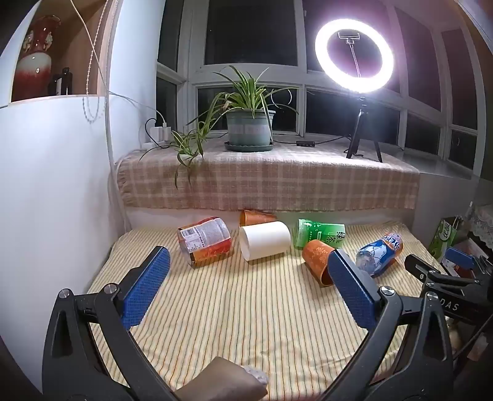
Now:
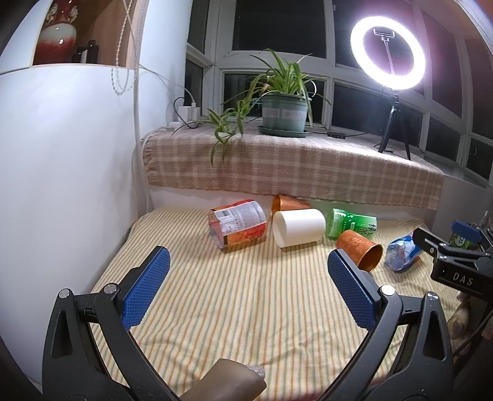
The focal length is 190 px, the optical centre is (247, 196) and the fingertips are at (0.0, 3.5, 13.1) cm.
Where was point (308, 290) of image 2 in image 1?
[272, 301]
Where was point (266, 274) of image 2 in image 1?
[232, 286]
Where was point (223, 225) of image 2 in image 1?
[189, 244]
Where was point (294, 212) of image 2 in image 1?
[257, 226]
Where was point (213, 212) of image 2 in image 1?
[180, 231]
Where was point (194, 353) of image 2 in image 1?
[166, 360]
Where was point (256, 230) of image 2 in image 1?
[221, 246]
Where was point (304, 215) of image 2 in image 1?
[268, 228]
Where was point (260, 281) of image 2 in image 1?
[226, 293]
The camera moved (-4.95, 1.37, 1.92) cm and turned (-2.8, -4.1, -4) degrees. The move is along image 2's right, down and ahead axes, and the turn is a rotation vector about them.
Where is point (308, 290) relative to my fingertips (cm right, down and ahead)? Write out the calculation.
Same point in image 1: (272, 301)
Lens distortion: too large to triangulate
Depth ≈ 27.7 cm
Right of the camera ≈ 10.2 cm
Down from the camera ≈ 15.7 cm
From the fingertips = (right, down, depth) - fingertips = (10.2, 15.7, 27.7) - (0.0, 3.5, 13.1) = (10.2, 12.2, 14.6) cm
Is that point where the fingertips would close? no
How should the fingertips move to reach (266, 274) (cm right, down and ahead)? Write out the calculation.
Same point in image 1: (232, 286)
Lens distortion: too large to triangulate
Depth ≈ 31.4 cm
Right of the camera ≈ 3.5 cm
Down from the camera ≈ 13.8 cm
From the fingertips = (right, down, depth) - fingertips = (3.5, 13.8, 31.4) - (0.0, 3.5, 13.1) = (3.5, 10.3, 18.3) cm
Is that point where the fingertips would close? no
